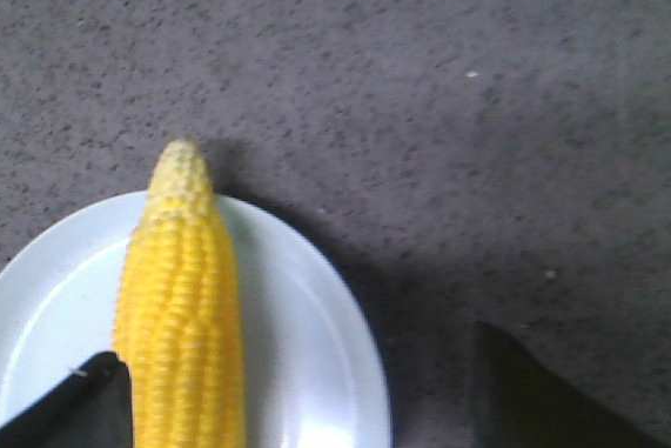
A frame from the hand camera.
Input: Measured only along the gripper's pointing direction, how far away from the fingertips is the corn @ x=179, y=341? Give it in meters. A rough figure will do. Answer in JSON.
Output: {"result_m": 0.06}
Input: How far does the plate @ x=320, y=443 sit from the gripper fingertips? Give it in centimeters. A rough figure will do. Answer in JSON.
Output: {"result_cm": 11}
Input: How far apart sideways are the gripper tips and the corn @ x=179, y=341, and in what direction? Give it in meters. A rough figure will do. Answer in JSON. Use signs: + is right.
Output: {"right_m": -0.04}
